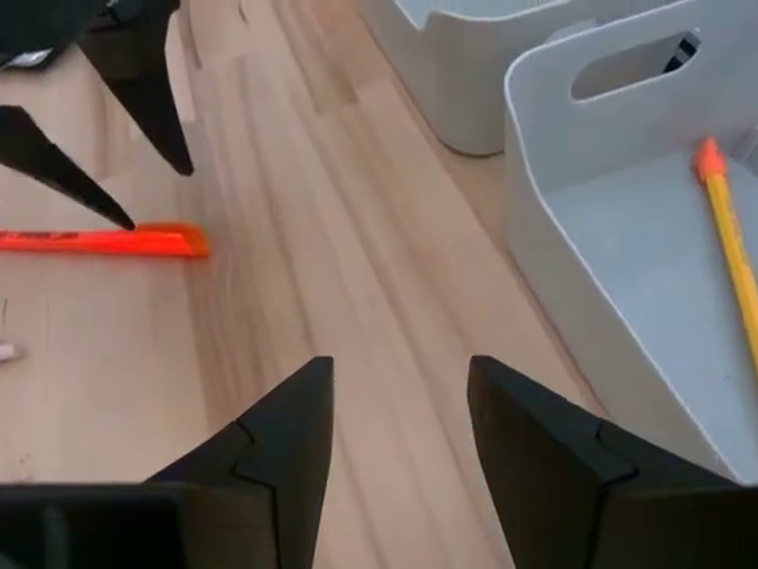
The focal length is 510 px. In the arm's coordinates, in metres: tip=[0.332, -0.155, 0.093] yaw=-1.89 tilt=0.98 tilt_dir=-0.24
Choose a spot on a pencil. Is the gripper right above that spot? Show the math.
Pencil: at (747, 301)
Going straight down, the gripper lands at: (418, 489)
Error right in the picture ≈ 0.133 m
Error up in the picture ≈ 0.064 m
Picture right, in the arm's axes = (cos(yaw), sin(yaw)) = (cos(-1.89), sin(-1.89)) = (-0.314, -0.949)
Picture up, in the arm's axes = (-sin(yaw), cos(yaw)) = (0.949, -0.314)
Move = error right · picture right + error up · picture up = 0.133 · (-0.314, -0.949) + 0.064 · (0.949, -0.314) = (0.019, -0.146) m
New position = tip + move = (0.332, -0.155) + (0.019, -0.146) = (0.351, -0.301) m
Length of the move = √(0.019² + (-0.146)²) = 0.147 m
Lined up (within 0.02 m)? 0.147 ≥ 0.02, so no
